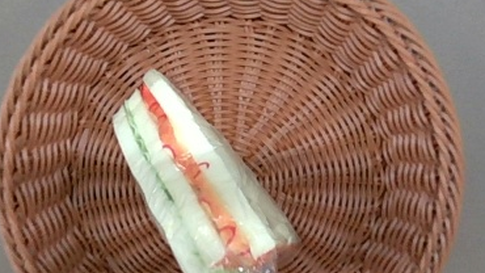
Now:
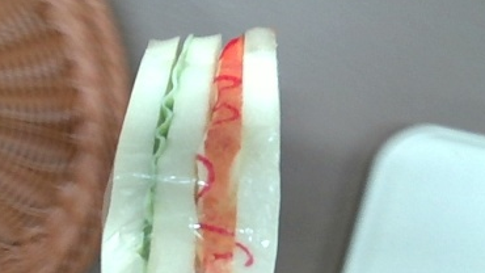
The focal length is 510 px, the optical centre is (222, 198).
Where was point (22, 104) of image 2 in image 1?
[334, 160]
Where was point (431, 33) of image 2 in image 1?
out of view
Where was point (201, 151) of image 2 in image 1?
out of view
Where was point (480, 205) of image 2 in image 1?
out of view
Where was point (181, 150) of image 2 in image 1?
out of view
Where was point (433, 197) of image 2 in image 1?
out of view
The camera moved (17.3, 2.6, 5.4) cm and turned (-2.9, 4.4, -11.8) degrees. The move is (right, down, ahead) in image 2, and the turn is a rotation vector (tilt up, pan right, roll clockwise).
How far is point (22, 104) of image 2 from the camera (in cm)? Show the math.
In image 1: (334, 160)
Lens distortion: small
Corrected for the turn = (334, 160) rotated by (2.9, -4.4, 11.8) degrees = (302, 154)
Disparity in x = 302 - 22 = 280 px
Pixels from centre = 302 - 222 = 80 px
Depth = (focal length · move right - pixels from centre · move ahead) / disparity = (510 · 17.3 - 80 · 5.4) / 280 = (8823 - 432) / 280 = 8391 / 280 = 30.0 cm
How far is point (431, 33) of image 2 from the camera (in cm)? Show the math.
In image 1: out of view, so can't triangulate
Depth by eye ≈ 30.7 cm
